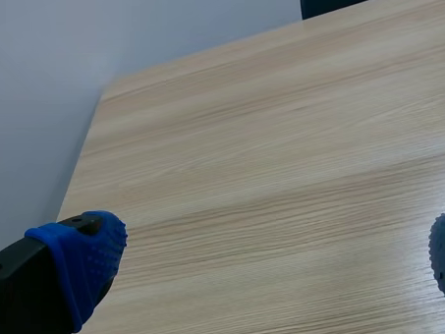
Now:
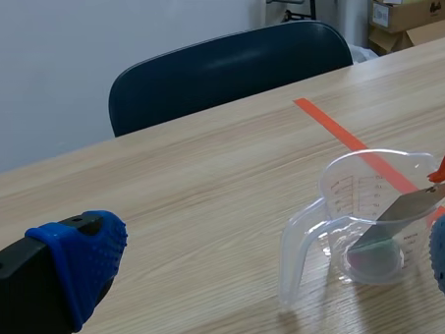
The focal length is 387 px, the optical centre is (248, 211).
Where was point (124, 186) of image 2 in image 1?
[322, 58]
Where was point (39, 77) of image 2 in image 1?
out of view
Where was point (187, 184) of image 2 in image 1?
[384, 56]
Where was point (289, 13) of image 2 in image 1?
out of view
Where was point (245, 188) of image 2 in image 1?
out of view
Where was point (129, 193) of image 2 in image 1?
[327, 63]
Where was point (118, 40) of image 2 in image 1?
out of view
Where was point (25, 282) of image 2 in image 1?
on the gripper
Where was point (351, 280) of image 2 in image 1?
out of view
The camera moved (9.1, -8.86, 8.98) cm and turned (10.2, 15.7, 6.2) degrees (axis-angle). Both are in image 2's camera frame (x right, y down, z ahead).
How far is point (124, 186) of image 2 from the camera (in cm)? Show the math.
Same point in image 1: (322, 58)
Lens distortion: small
Corrected for the turn = (322, 58) rotated by (-10.2, -15.7, -6.2) degrees = (202, 133)
Shift in x = 202 - 124 = 78 px
Pixels from centre = 202 - 248 = -46 px
Depth = (focal length * move right - pixels from centre * move ahead) / shift = (387 * 9.1 - (-46) * 8.98) / 78 = (3521.7 - (-413.08)) / 78 = 3934.78 / 78 = 50.4 cm
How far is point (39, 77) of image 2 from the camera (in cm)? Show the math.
Same point in image 1: out of view, so can't triangulate
Depth by eye ≈ 80.9 cm
